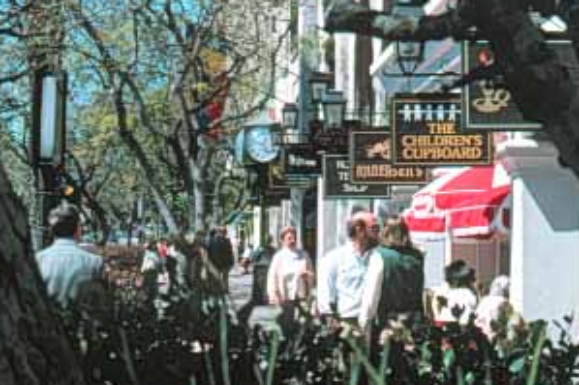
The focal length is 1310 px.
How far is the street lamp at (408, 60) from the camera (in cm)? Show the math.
Opposite edges: (409, 40), (409, 76)
True span ~ 30.4 cm
Span in the image = 76 - 40 = 36 px
Depth = focal length * true span / span in the image = 1310 * 30.4 / 36 = 1106.2 cm
